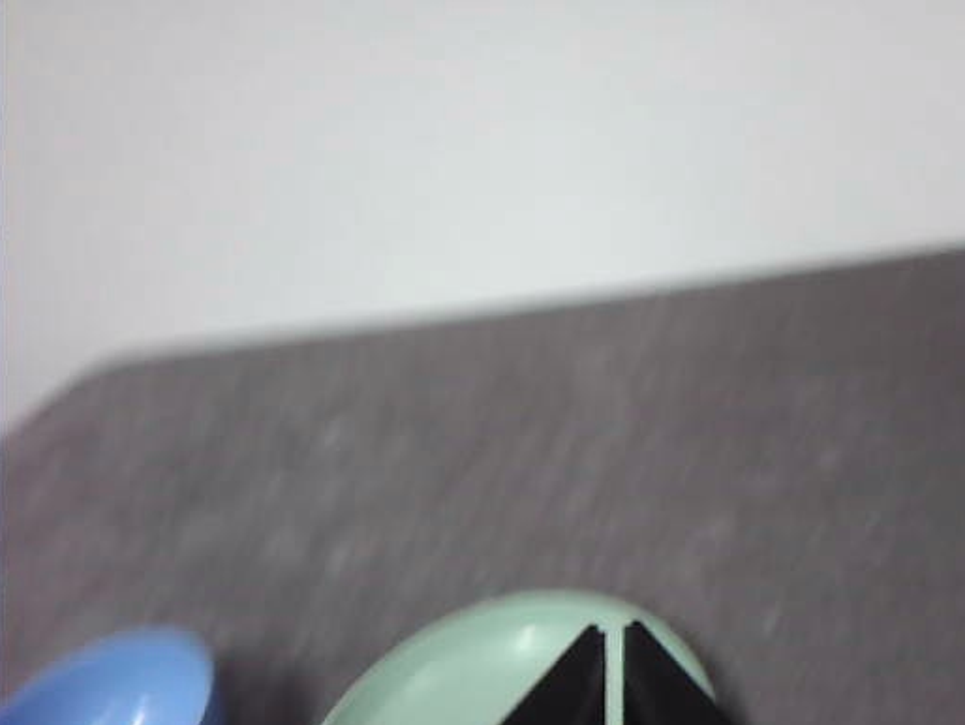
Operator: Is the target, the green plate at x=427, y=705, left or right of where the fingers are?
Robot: left
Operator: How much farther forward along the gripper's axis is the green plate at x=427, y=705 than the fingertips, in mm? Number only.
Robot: 254
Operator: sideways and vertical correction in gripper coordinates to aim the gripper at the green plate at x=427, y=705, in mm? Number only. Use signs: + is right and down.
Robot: (-94, 209)
